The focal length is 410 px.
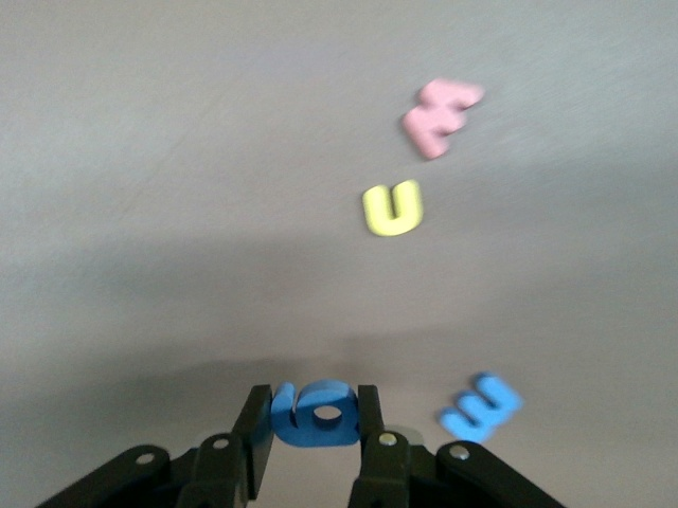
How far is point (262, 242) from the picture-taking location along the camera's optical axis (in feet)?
0.684

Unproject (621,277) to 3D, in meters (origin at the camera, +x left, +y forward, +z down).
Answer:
(-0.144, 0.209, 0.011)

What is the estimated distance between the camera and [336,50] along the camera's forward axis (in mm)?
193

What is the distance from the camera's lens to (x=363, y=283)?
0.211 m

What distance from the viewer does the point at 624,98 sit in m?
0.195

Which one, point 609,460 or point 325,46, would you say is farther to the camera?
point 609,460

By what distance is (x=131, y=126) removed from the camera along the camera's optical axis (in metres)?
0.200

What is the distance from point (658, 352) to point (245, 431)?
0.217 metres

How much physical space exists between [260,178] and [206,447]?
5.04 inches

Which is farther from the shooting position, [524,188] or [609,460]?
[609,460]

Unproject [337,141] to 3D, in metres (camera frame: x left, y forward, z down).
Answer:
(0.002, 0.200, -0.056)

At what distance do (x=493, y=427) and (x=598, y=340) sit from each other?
72 millimetres

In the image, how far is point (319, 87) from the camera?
0.196 meters

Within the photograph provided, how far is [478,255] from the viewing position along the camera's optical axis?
208 millimetres

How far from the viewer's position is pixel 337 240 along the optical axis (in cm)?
20.8

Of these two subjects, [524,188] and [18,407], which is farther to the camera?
[18,407]

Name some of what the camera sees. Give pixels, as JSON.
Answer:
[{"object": "chunky blue rounded letter", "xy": [314, 412]}]

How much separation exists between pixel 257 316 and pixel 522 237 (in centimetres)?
14.2
